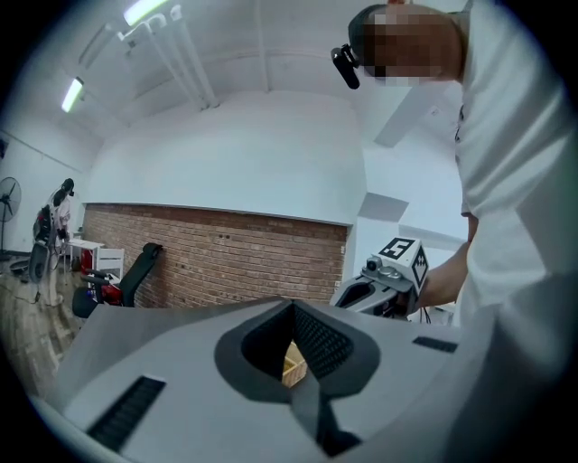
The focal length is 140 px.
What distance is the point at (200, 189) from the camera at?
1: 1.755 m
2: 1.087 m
2
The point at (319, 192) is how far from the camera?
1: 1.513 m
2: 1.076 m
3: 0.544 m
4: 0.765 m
2
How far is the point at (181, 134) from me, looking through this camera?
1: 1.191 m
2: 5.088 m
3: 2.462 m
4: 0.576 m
1
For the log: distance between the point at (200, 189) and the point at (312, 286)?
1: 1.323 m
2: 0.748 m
1
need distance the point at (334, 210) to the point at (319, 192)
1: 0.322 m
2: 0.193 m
2
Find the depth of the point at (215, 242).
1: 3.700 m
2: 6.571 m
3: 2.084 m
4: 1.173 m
4
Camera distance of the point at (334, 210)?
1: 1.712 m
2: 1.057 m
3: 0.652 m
2
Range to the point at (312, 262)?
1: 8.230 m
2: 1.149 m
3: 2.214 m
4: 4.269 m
2
